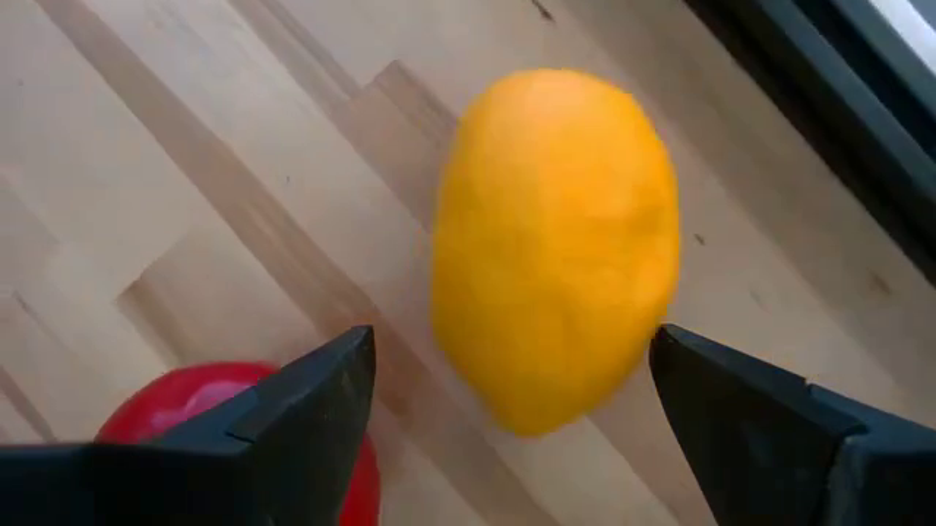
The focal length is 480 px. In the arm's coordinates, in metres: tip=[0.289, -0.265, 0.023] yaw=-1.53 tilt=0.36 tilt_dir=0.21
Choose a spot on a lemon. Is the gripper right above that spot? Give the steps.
Lemon: at (553, 244)
Going straight down, the gripper lands at: (523, 345)
Error right in the picture ≈ 0.006 m
Error up in the picture ≈ 0.023 m
Picture right, in the arm's axes = (cos(yaw), sin(yaw)) = (cos(-1.53), sin(-1.53)) = (0.041, -0.999)
Picture up, in the arm's axes = (-sin(yaw), cos(yaw)) = (0.999, 0.041)
Move = error right × picture right + error up × picture up = 0.006 × (0.041, -0.999) + 0.023 × (0.999, 0.041) = (0.023, -0.005) m
New position = tip + move = (0.289, -0.265) + (0.023, -0.005) = (0.312, -0.270) m
Length of the move = √(0.023² + (-0.005)²) = 0.024 m
Lined up (within 0.02 m)? 0.024 ≥ 0.02, so no
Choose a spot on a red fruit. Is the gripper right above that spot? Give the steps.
Red fruit: at (158, 401)
Going straight down, the gripper lands at: (523, 345)
Error right in the picture ≈ -0.080 m
Error up in the picture ≈ -0.012 m
Picture right, in the arm's axes = (cos(yaw), sin(yaw)) = (cos(-1.53), sin(-1.53)) = (0.041, -0.999)
Picture up, in the arm's axes = (-sin(yaw), cos(yaw)) = (0.999, 0.041)
Move = error right × picture right + error up × picture up = -0.080 × (0.041, -0.999) + (-0.012) × (0.999, 0.041) = (-0.015, 0.079) m
New position = tip + move = (0.289, -0.265) + (-0.015, 0.079) = (0.274, -0.186) m
Length of the move = √((-0.015)² + 0.079²) = 0.080 m
Lined up (within 0.02 m)? 0.080 ≥ 0.02, so no
